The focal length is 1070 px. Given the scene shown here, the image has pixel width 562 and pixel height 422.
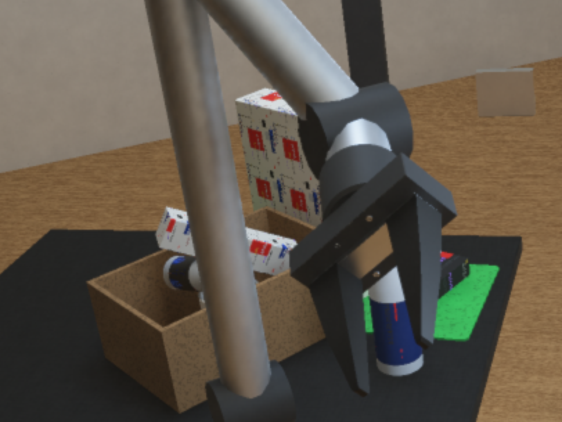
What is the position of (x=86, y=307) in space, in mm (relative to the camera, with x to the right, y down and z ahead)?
(-296, 148, 1654)

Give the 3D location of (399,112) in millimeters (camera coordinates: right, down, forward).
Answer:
(100, -83, 897)

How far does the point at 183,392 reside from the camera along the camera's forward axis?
4.406 ft

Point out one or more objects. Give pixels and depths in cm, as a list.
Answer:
- bottle (393, 328): 132.9 cm

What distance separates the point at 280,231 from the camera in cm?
158.2

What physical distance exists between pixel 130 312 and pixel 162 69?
46.2 cm

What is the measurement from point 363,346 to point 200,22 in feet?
1.21

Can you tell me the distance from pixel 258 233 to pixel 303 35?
1.907 feet

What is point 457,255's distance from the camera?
156.6 centimetres

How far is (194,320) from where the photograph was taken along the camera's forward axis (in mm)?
1325

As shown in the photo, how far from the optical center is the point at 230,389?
1.12m

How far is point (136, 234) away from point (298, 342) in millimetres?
538

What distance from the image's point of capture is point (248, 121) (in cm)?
157.5

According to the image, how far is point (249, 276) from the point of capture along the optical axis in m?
1.07

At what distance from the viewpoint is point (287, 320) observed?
4.640 feet
